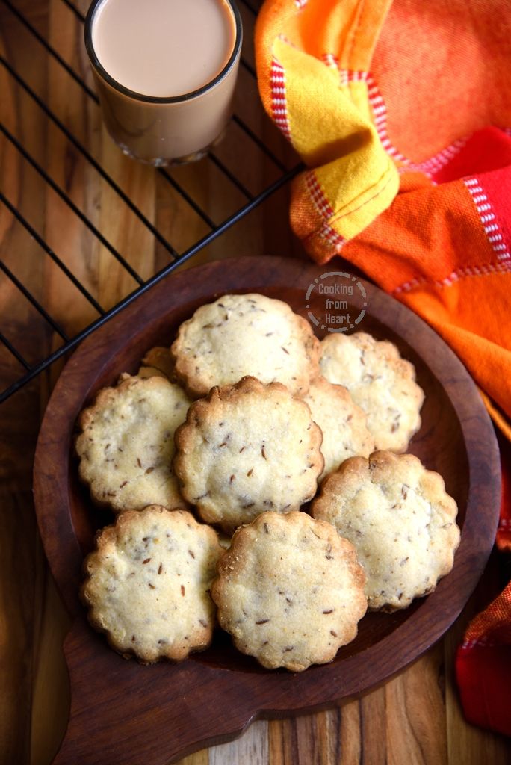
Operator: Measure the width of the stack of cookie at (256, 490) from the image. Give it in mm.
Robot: 145 mm
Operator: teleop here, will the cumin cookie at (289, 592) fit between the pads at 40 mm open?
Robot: no
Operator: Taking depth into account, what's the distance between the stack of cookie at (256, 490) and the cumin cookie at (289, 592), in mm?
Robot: 39 mm
